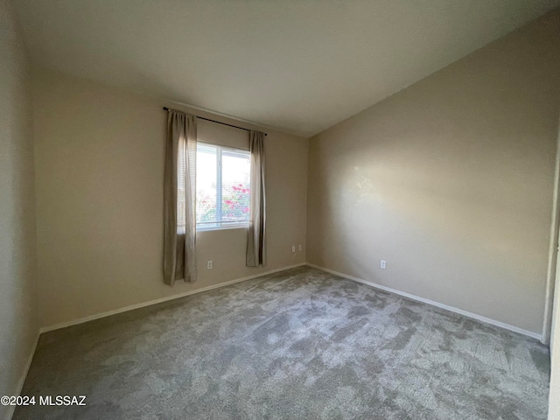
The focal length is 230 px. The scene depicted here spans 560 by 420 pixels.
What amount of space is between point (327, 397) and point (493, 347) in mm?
1777

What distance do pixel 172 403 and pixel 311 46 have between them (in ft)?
10.3

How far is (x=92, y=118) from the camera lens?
236 centimetres

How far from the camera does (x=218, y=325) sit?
7.71ft

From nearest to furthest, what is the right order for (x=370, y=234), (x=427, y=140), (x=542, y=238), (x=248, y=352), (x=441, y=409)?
(x=441, y=409) < (x=248, y=352) < (x=542, y=238) < (x=427, y=140) < (x=370, y=234)

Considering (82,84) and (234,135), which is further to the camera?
(234,135)

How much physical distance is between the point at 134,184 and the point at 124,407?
2.08 m

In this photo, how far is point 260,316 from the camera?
257 centimetres

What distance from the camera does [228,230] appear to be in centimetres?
350

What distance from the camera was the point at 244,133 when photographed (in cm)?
358

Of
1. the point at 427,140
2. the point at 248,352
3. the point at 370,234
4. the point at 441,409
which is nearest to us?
the point at 441,409

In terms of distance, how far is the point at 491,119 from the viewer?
101 inches

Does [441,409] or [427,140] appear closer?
[441,409]

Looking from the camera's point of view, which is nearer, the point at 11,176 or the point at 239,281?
the point at 11,176

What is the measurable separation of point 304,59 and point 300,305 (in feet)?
9.28

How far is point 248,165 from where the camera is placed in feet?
12.1

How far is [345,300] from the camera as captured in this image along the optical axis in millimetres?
3023

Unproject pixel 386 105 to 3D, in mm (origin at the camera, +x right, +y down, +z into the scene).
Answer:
(1586, -1560, 3398)

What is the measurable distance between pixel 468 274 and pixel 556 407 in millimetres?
1947

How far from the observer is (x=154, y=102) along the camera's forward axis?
108 inches

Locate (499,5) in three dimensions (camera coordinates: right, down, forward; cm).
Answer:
(203, -190, 211)

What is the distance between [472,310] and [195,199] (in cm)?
365

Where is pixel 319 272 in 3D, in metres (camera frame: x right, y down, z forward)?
(0.73, 1.15, 4.18)
